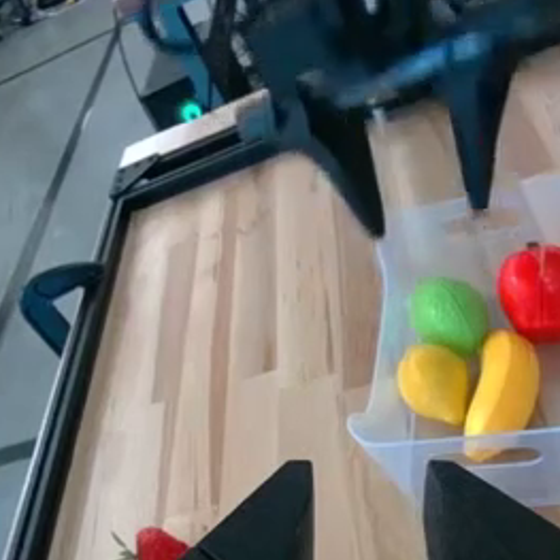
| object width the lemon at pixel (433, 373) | 42 millimeters |
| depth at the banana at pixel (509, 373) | 401 millimeters |
